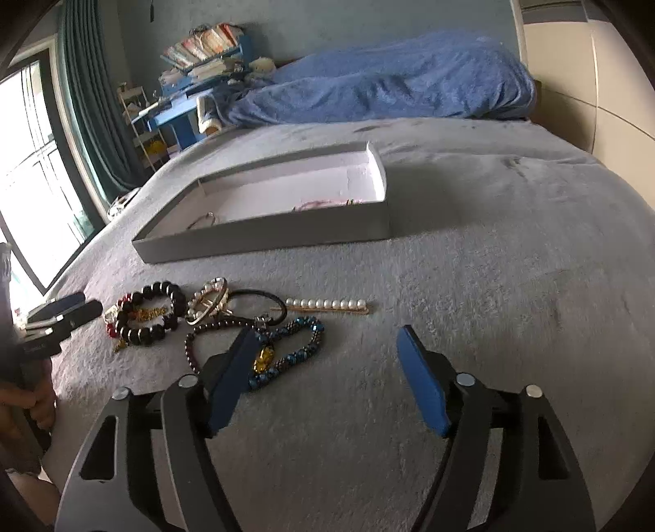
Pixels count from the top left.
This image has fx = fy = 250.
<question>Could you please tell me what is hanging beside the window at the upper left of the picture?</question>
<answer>A curtain</answer>
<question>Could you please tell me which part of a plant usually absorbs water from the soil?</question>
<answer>The roots</answer>
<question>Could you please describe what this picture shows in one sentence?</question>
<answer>A gripper with blue-padded fingers is positioned over a grey-covered bed where several bracelets and a pearl hair pin lie near a shallow grey box, with a blue blanket, books and a window in the background.</answer>
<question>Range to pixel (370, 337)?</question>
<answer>5.6 inches</answer>
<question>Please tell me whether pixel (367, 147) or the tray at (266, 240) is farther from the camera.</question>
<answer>pixel (367, 147)</answer>
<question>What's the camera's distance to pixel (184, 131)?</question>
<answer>61.3 inches</answer>
